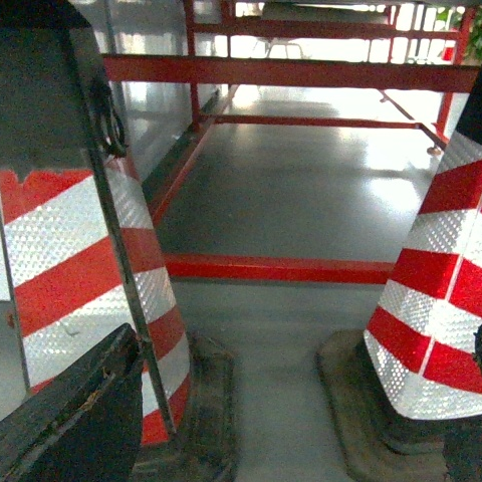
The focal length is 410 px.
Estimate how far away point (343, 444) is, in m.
0.67
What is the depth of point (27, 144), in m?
0.40
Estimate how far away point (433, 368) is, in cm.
58.2
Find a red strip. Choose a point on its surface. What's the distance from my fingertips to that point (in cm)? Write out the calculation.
Where the fingertips would meet: at (309, 342), depth ≈ 10.0 cm
Red strip: at (88, 275), depth ≈ 45.1 cm
Forward = object depth − fingertip depth = 45.1 − 10.0 = 35.1 cm
Right of the fingertips ≈ -21.5 cm
Down from the fingertips ≈ 0.6 cm
Total distance = √(forward² + right² + down²) = √(35.1² + (-21.5)² + 0.6²) = 41.2 cm
